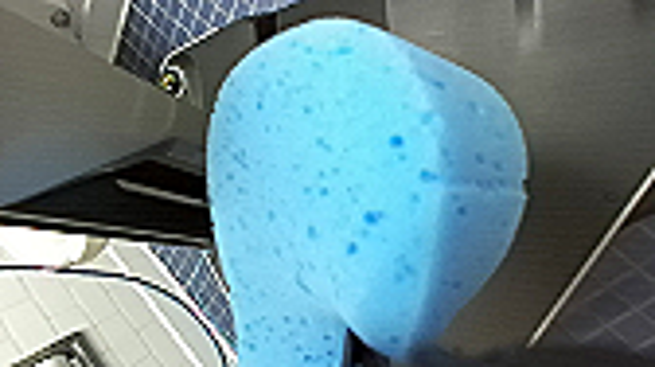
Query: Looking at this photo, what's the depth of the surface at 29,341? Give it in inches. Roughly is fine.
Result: Approx. 34in
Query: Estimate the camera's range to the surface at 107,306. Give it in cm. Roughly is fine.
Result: Approx. 101cm
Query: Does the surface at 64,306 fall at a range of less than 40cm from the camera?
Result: No
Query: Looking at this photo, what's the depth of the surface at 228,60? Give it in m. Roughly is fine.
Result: Approx. 0.51m
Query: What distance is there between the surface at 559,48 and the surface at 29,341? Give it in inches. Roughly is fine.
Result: Approx. 49in
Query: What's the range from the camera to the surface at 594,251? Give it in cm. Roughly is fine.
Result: Approx. 31cm
